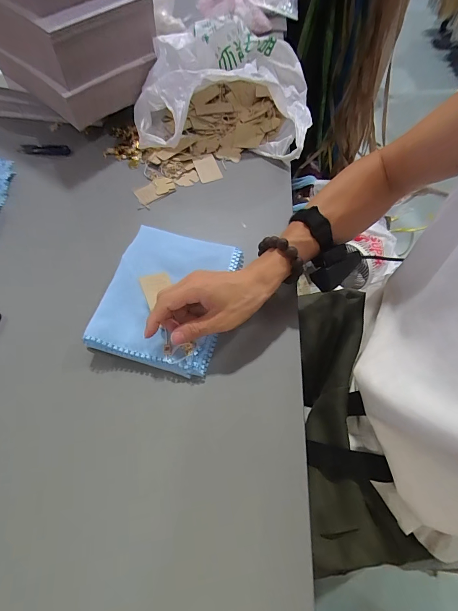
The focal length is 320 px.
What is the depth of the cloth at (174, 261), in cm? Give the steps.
Edges: (183, 235), (140, 363)
Actual span ≈ 17.9 cm
Apparent span = √((183 - 140)² + (363 - 235)²) = 135 px
Distance = focal length · actual span / apparent span = 320 · 17.9 / 135 = 42.4 cm
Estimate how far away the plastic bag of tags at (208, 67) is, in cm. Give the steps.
Edges: (133, 112), (310, 112)
Actual span ≈ 32.0 cm
Apparent span = 310 - 133 = 177 px
Distance = focal length · actual span / apparent span = 320 · 32.0 / 177 = 57.9 cm
